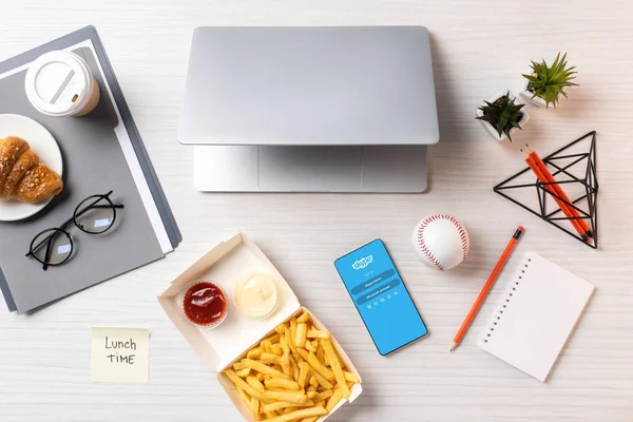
How long is the eyeglasses, measured along its longest visible side? Report lengths in meters.
0.134 m
open gripper how much for the smartphone? Report lengths in meters.
0.070 m
Let me know the length of the blank white page at x=536, y=315. Report lengths in meters.
0.141 m
Give an estimate of the overall length of the smartphone. Report lengths in meters.
0.142 m
